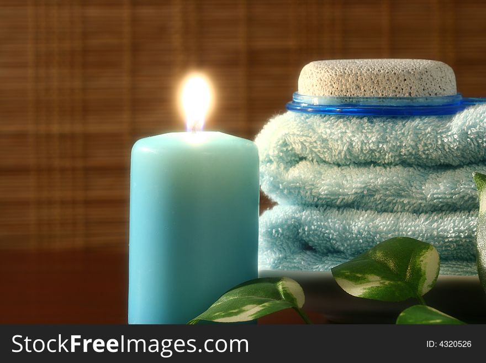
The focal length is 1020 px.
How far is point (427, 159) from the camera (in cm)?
47.5
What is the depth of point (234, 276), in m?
0.437
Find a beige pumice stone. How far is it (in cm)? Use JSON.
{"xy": [378, 78], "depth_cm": 48.0}
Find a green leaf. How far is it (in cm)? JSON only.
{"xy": [254, 300], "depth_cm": 40.3}
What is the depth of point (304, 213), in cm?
48.4
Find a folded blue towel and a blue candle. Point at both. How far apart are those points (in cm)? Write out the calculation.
Folded blue towel: at (373, 186), depth ≈ 47.2 cm
Blue candle: at (189, 224), depth ≈ 42.7 cm
Gap across the image ≈ 8.4 cm
Depth gap = 47.2 - 42.7 = 4.5 cm
Straight-line distance = √(gap across the image² + depth gap²) = √(8.4² + 4.5²) = 9.5 cm
